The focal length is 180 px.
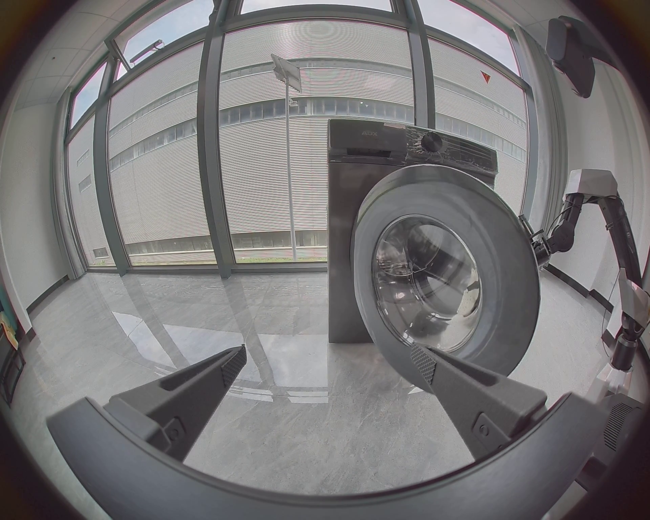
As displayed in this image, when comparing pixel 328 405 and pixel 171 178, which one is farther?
pixel 171 178

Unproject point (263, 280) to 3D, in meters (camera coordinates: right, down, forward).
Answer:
(-0.454, 0.154, 1.269)

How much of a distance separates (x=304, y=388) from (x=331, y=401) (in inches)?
4.32

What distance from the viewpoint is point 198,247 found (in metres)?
1.306

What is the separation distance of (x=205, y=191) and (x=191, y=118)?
60.6cm

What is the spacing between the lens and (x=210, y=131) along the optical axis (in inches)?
34.94

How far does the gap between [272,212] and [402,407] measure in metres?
1.328

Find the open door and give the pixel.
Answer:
(447,278)

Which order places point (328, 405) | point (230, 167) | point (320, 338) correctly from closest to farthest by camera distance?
1. point (328, 405)
2. point (320, 338)
3. point (230, 167)

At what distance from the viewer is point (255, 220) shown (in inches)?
49.76

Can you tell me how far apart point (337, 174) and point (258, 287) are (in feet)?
3.225

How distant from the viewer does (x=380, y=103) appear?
90.7cm

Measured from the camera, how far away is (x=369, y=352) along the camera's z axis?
2.308 feet

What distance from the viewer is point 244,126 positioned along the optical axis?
96.8 cm

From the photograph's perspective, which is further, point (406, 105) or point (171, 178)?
point (171, 178)

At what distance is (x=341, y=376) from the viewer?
601 mm

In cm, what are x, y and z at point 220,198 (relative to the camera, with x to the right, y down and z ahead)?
(-76.1, -45.1, 113.7)

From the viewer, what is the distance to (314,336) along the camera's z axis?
799 millimetres
